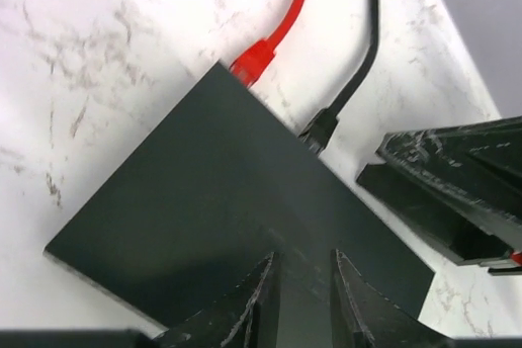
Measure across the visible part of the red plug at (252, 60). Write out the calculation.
Actual size ≈ 1.2 cm
Edge pixels: (244, 52), (263, 70)
Apparent size = √((263 - 244)² + (70 - 52)²) = 26 px
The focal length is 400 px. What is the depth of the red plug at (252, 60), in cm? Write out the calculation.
Depth = focal length × actual size / apparent size = 400 × 1.2 / 26 = 18.5 cm
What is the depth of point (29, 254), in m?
0.139
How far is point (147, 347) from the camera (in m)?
0.040
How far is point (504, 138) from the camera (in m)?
0.183
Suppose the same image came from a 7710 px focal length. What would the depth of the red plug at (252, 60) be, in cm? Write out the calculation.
Depth = focal length × actual size / apparent size = 7710 × 1.2 / 26 = 355.8 cm
